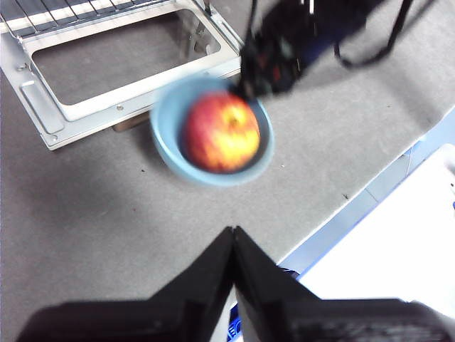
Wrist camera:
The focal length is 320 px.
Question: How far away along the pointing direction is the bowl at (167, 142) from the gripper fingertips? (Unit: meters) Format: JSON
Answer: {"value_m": 0.201}

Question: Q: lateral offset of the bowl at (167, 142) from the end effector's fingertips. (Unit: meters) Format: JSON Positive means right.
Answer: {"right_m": -0.065}

